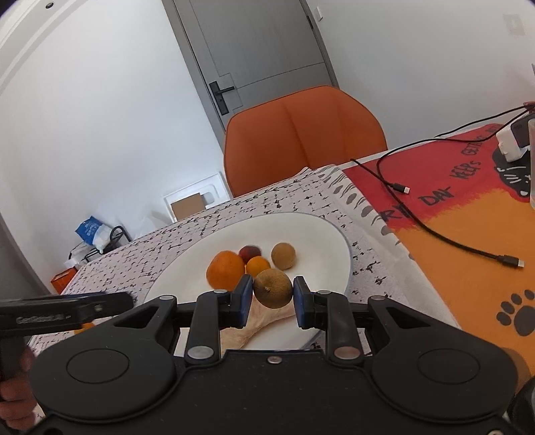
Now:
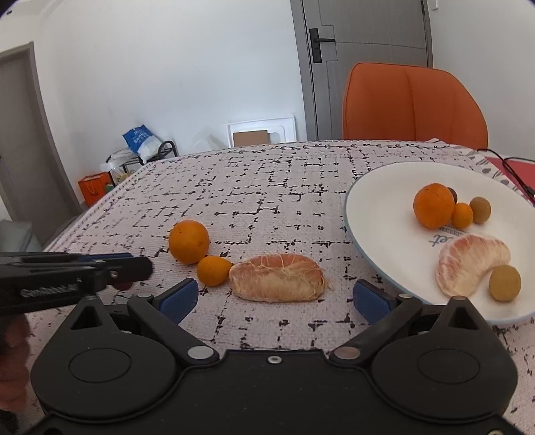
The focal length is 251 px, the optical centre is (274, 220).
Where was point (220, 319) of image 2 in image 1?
hidden
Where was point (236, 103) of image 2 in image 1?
[165, 175]
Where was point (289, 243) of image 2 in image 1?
hidden
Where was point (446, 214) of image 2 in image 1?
[231, 278]
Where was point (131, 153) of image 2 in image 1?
[87, 245]
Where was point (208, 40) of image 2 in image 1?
[125, 122]
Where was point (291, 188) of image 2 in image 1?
[153, 275]
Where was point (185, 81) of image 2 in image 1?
[115, 166]
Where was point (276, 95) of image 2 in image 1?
[198, 157]
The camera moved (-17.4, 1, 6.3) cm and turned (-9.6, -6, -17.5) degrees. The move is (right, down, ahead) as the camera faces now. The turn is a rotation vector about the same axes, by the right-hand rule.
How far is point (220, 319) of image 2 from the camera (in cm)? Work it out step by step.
Same point in image 1: hidden, so can't triangulate
Depth by eye: about 16.2 cm
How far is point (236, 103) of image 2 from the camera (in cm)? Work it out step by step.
Same point in image 1: (165, 175)
Lens distortion: too large to triangulate
Depth by eye: about 155.1 cm
